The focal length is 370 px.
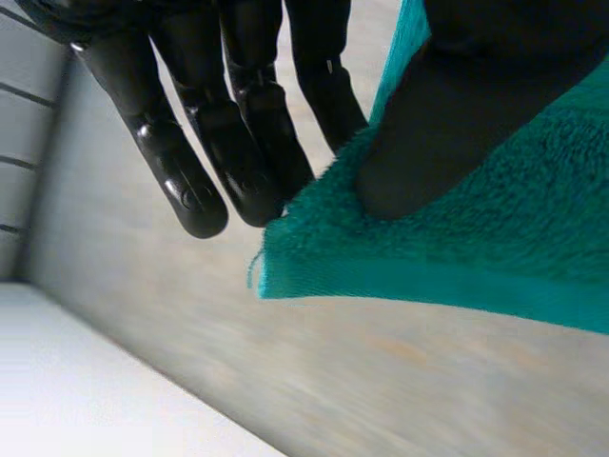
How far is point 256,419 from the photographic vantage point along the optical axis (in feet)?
2.12

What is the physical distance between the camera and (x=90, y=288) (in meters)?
0.99

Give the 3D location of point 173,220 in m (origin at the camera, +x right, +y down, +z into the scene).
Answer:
(-0.297, -0.026, 0.840)

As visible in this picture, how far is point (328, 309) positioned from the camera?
1.964 ft

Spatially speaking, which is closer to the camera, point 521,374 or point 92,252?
point 521,374

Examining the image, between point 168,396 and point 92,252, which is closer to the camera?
point 168,396

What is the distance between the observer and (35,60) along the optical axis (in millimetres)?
1081

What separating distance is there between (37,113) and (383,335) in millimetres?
1201

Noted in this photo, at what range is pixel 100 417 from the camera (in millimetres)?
632

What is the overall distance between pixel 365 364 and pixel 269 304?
7.93 inches

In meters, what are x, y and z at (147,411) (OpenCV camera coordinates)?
(-0.284, 0.322, 0.663)

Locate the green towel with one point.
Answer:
(476, 228)

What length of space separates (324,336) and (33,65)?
115.8 centimetres

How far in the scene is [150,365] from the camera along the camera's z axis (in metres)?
0.82

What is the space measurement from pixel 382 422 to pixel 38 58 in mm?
1306

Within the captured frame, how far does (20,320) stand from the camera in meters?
0.92

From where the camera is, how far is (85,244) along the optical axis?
1.03m

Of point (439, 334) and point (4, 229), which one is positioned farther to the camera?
point (4, 229)
